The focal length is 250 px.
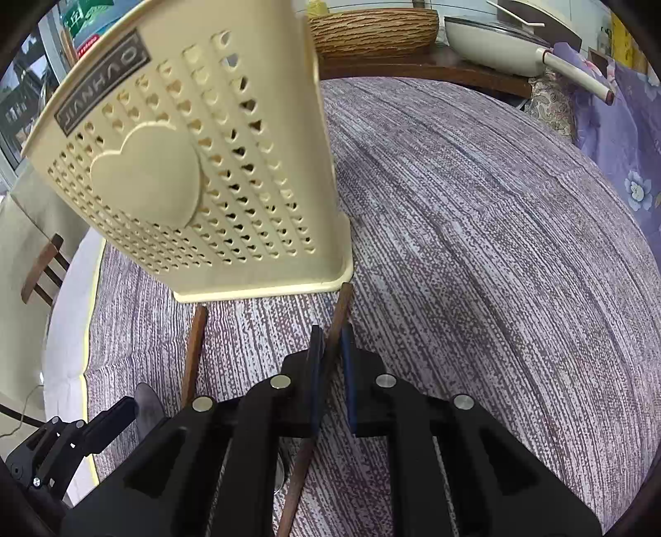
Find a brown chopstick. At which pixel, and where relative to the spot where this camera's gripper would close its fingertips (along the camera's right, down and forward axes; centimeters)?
(338, 318), offset (0.3, -0.9, 0.5)

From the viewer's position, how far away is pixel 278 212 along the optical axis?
9.7 cm

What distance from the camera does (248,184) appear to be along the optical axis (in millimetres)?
83

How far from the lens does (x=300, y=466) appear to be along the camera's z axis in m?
0.096

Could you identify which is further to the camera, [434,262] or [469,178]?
[469,178]

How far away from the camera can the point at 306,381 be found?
8.1 cm

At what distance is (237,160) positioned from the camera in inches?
2.87

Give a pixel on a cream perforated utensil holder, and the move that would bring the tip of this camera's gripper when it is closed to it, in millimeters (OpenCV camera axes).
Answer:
(186, 165), offset (-49, -71, -59)

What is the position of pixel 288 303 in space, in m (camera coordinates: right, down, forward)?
(-0.025, 0.021, 0.148)

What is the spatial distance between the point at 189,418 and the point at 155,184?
81 millimetres

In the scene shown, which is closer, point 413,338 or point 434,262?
point 413,338

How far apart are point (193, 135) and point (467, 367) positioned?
0.151 meters

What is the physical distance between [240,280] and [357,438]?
0.107 meters

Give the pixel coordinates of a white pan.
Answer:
[495, 41]

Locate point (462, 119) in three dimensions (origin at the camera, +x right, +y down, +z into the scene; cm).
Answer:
(15.9, -17.7, 23.5)

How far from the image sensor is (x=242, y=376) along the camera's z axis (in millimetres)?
128

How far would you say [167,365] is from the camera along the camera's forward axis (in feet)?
0.451

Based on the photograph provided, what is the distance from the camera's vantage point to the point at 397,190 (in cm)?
18.3

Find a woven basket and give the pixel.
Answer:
(372, 29)

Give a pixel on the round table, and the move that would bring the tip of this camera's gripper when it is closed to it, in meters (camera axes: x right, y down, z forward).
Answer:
(495,247), offset (0.107, -0.049, 0.011)

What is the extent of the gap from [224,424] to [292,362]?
38 millimetres
